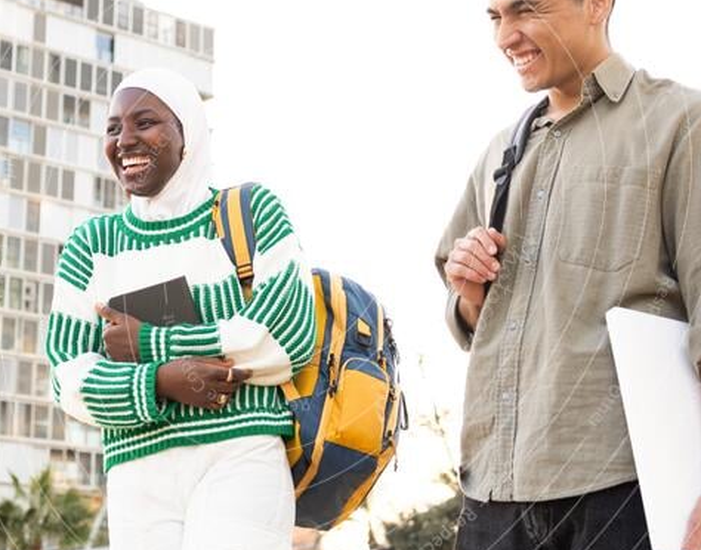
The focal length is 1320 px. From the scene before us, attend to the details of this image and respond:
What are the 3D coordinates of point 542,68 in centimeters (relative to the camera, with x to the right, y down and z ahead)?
(23, -24, 157)

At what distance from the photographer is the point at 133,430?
1.62 metres

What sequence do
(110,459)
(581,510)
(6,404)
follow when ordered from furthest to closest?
(6,404), (110,459), (581,510)

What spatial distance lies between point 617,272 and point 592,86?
246 millimetres

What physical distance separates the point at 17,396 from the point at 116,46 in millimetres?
718

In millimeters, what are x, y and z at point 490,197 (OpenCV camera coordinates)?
(172, -95, 1631)

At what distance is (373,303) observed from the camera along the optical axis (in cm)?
179

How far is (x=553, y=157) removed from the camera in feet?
5.12

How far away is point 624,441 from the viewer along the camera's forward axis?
4.54 ft

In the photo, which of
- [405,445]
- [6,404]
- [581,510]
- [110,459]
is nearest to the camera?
[581,510]

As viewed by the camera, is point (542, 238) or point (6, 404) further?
point (6, 404)

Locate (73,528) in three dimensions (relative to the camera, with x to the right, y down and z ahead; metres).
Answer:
(-0.62, 0.56, 2.90)

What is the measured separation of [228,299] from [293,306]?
101 mm

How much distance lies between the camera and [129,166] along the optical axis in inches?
67.0

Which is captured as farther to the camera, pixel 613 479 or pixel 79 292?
pixel 79 292

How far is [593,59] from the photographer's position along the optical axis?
1.57 metres

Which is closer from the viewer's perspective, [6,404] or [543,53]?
[543,53]

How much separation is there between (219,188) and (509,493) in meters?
0.60

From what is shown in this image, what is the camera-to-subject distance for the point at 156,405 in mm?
1572

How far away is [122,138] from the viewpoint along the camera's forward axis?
67.2 inches

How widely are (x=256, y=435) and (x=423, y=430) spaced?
69cm

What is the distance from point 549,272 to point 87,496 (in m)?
2.30

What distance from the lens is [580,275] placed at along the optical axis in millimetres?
1459
